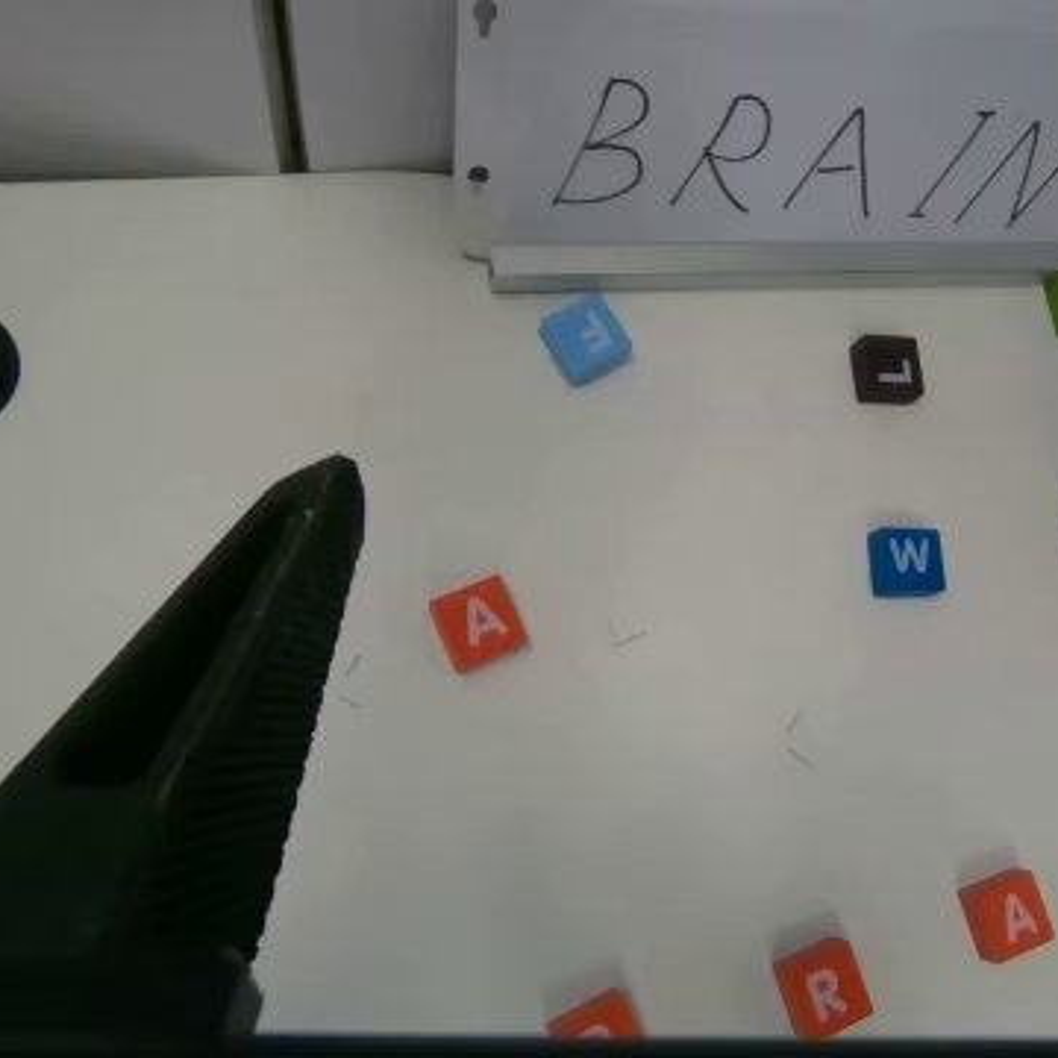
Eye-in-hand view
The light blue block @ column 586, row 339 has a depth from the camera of 16.4 inches.
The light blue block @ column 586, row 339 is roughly 1.3 inches across.
